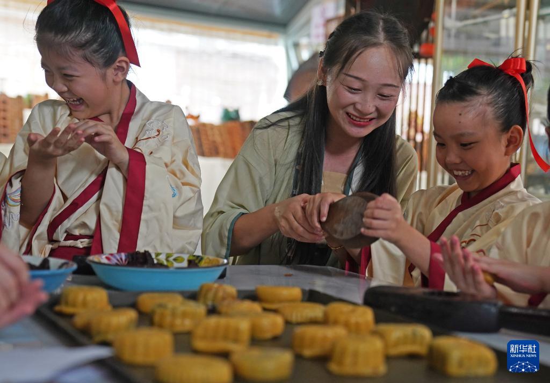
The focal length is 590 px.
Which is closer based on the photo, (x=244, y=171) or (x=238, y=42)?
(x=244, y=171)

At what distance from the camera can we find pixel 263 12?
272 inches

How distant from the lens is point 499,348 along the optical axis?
744mm

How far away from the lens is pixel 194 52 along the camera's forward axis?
668cm

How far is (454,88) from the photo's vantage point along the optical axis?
172 centimetres

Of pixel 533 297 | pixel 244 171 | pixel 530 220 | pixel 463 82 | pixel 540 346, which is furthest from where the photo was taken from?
pixel 244 171

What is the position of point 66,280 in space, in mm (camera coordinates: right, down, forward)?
(-411, 174, 1164)

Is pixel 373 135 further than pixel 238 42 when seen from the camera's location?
No

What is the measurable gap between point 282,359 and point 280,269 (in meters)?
0.91

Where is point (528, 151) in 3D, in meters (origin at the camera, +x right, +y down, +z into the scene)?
(1.18, -0.19, 2.76)

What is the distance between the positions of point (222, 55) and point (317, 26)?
114cm

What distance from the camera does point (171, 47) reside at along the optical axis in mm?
6512

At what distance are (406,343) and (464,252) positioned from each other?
1.29ft

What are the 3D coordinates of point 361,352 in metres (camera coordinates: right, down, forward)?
(0.09, 0.17, 0.63)

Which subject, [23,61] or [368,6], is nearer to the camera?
[368,6]

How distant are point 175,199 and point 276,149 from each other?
1.57 feet

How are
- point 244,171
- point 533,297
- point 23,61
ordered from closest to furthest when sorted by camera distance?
1. point 533,297
2. point 244,171
3. point 23,61

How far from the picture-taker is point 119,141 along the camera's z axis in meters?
1.60

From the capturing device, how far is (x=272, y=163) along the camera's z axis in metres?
2.07

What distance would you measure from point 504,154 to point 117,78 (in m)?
1.14

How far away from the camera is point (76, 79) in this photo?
1.67 m

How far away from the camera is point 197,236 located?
1.80 meters

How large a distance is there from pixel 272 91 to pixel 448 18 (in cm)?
421
